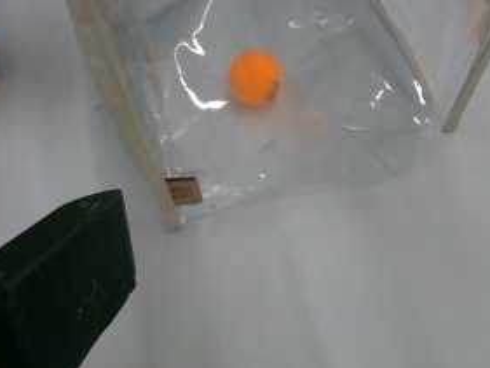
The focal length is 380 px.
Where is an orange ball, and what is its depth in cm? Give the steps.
Location: (255, 74)
Opposite edges: (255, 51), (255, 107)
Size in pixels = 107 - 51 = 56 px
Real size ≈ 4.1 cm
Depth = focal length × real size / size in pixels = 380 × 4.1 / 56 = 27.8 cm
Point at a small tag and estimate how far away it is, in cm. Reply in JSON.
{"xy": [183, 187], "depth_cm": 22.2}
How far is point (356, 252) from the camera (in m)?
0.260
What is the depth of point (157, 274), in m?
0.251
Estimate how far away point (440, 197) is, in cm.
27.7
